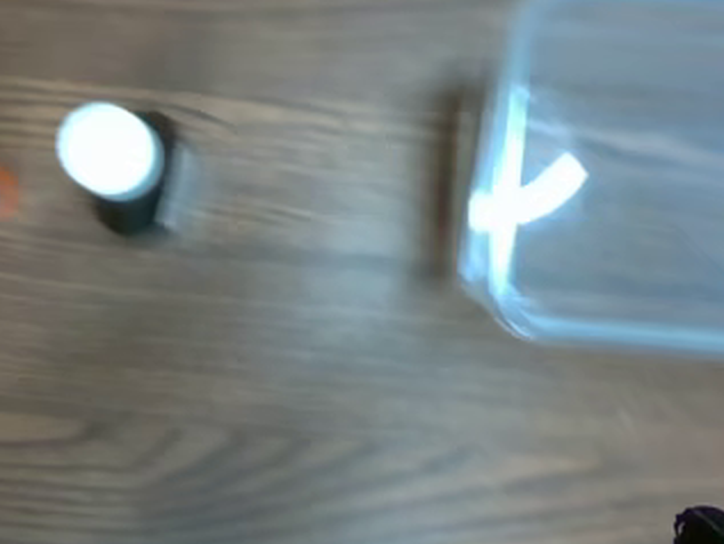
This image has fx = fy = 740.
Prompt: The spot at pixel (665, 369) — depth (cm)? A rough figure will do.
Response: about 38 cm

Prompt: please estimate depth for the spot at pixel (76, 161)
I need it in cm. A rough figure will do.
Response: about 24 cm

Prompt: Not the pixel distance, the real one: how far is the spot at pixel (188, 51) from the spot at pixel (76, 161) (cm)? A rough figure will do.
Response: about 13 cm

Prompt: Depth estimate for the spot at pixel (380, 252), please. I need it in cm. A rough figure will do.
Response: about 36 cm

Prompt: Camera distance of the spot at pixel (188, 51) (cm)? A rough figure will do.
Response: about 35 cm

